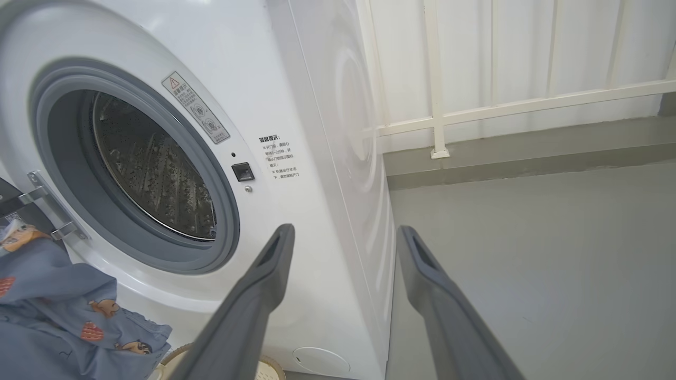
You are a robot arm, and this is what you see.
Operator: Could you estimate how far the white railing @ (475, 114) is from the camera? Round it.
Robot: Approx. 91 centimetres.
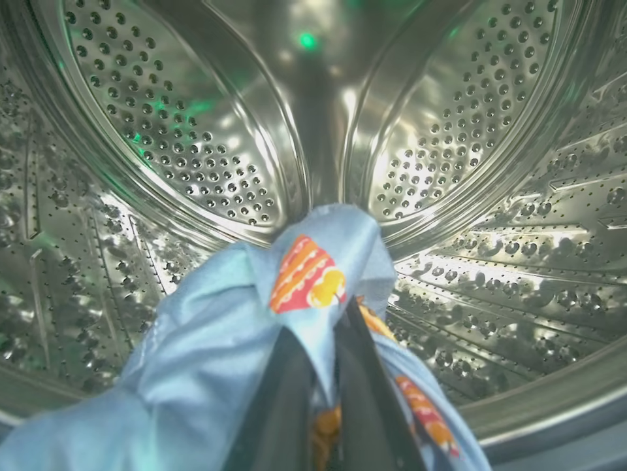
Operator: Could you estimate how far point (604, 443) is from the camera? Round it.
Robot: Approx. 11 centimetres.
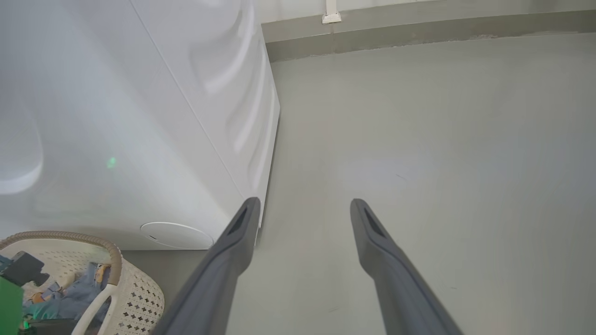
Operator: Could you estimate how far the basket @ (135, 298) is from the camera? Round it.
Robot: Approx. 29 centimetres.
